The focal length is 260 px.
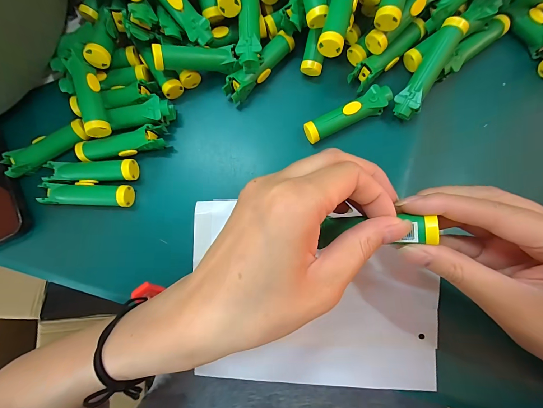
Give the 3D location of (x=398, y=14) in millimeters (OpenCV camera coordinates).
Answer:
(98, -146, 200)

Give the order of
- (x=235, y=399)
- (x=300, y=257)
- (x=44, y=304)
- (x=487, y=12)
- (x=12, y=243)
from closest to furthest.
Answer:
(x=300, y=257)
(x=487, y=12)
(x=12, y=243)
(x=235, y=399)
(x=44, y=304)

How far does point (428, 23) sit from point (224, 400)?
0.425 m

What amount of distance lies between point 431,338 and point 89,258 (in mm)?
319

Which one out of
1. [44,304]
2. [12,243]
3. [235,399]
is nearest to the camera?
[12,243]

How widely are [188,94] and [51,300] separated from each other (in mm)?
488

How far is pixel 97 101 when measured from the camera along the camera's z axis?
0.230 meters

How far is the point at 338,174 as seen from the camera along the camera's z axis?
12.7cm

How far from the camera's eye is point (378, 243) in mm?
141

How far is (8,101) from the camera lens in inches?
9.47

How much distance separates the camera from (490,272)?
0.471 feet

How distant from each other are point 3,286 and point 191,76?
2.532 ft

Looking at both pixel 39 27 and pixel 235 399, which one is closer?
pixel 39 27

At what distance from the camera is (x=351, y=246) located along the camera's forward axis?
13.6 centimetres

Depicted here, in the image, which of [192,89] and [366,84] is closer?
[366,84]

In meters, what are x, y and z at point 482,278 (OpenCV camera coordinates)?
(0.116, 0.041, 0.142)

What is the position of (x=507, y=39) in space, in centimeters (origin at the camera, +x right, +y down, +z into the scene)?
(23.2, -16.1, 25.3)

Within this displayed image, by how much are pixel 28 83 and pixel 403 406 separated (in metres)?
0.501

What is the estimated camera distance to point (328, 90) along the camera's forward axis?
262 mm

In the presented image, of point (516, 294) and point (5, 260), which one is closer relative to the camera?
point (516, 294)

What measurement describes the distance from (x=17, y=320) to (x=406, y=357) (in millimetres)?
921

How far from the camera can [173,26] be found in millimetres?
228

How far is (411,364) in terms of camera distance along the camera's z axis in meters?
0.226
